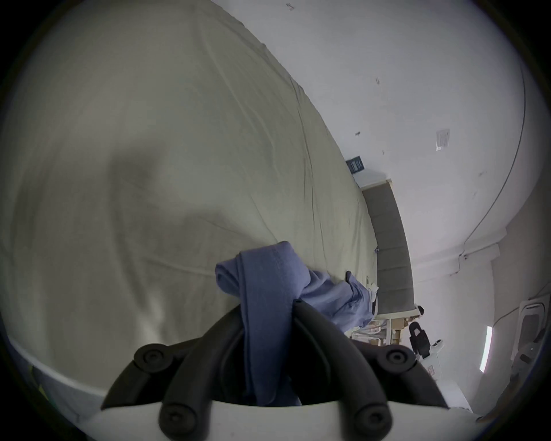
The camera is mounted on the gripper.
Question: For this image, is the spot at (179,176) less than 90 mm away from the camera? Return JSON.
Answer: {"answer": false}

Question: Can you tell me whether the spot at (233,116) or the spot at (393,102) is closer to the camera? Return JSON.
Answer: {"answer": "spot at (233,116)"}

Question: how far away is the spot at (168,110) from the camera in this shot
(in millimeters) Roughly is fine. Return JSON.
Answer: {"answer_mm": 146}

